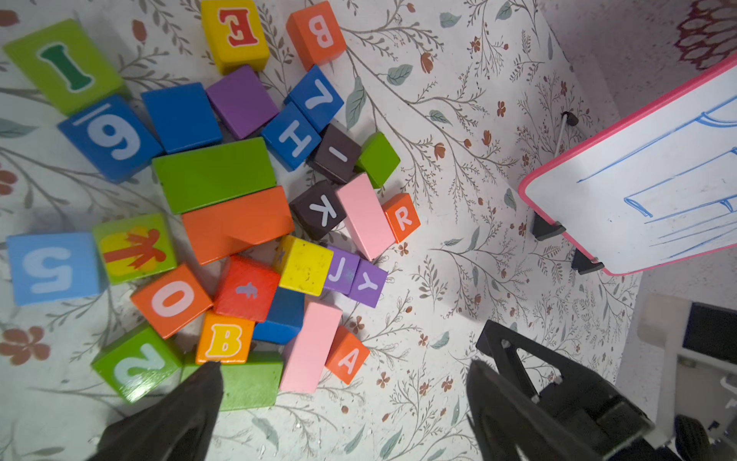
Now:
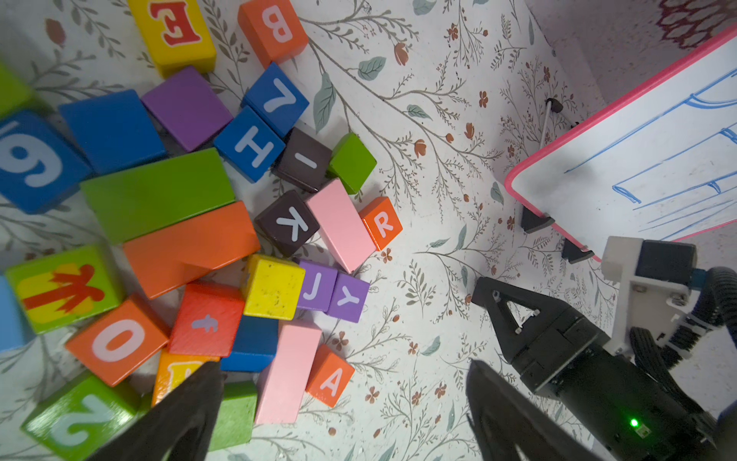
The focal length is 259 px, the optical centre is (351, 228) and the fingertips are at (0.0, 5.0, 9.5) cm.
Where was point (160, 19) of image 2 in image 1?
[226, 24]
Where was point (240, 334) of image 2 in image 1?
[274, 303]
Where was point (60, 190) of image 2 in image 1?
[136, 164]
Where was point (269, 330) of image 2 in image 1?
[297, 305]
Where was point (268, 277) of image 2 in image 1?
[301, 254]
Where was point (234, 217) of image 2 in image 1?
[274, 200]
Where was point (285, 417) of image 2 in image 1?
[306, 387]
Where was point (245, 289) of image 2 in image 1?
[279, 266]
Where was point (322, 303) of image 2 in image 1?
[344, 286]
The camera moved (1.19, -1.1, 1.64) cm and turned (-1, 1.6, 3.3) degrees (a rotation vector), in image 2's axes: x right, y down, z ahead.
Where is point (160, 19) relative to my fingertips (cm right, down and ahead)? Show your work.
Same point in image 1: (226, 24)
Lens distortion: small
With the camera's turn undone = (226, 24) rotated by (1, -1.6, -3.3) degrees = (203, 21)
Disparity in x = 203 - 160 = 43 px
Pixels from centre = 203 - 351 = -148 px
Depth = (focal length × move right - pixels from centre × move ahead) / disparity = (259 × 1.19 - (-148) × 1.64) / 43 = (308.21 - (-242.72)) / 43 = 550.93 / 43 = 12.8 cm
Right of the camera ≈ -9.4 cm
Down from the camera ≈ -9.7 cm
Offset = (right, down, depth) - fingertips = (-9.4, -9.7, 12.8) - (0.0, 5.0, 9.5) = (-9.4, -14.7, 3.3) cm
Would closing now pinch that exact spot? no
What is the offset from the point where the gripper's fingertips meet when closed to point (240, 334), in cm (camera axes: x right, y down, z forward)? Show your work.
Same point in image 1: (274, 303)
Lens distortion: small
With the camera's turn undone = (274, 303) rotated by (1, -1.6, -3.3) degrees = (271, 303)
Disparity in x = 271 - 240 = 31 px
Pixels from centre = 271 - 351 = -80 px
Depth = (focal length × move right - pixels from centre × move ahead) / disparity = (259 × 1.19 - (-80) × 1.64) / 31 = (308.21 - (-131.2)) / 31 = 439.41 / 31 = 14.2 cm
Right of the camera ≈ -6.0 cm
Down from the camera ≈ 5.4 cm
Offset = (right, down, depth) - fingertips = (-6.0, 5.4, 14.2) - (0.0, 5.0, 9.5) = (-6.0, 0.4, 4.7) cm
Would closing now pinch that exact spot? no
